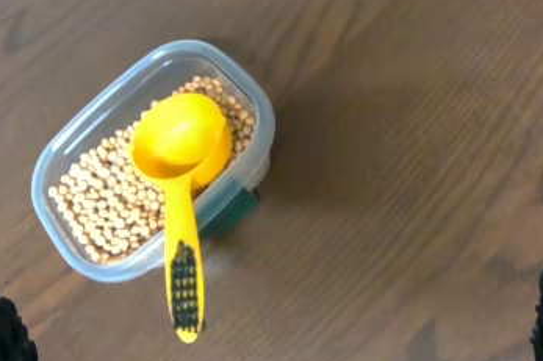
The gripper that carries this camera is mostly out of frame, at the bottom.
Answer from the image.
Q1. Measured only along the gripper's pointing direction, how far away from the fingertips is the bright yellow scoop at (180, 152) in inches?
A1. Around 9.1 inches

Q2. Right or left: which way to slide the gripper toward the bright yellow scoop at (180, 152)?
A2. Left

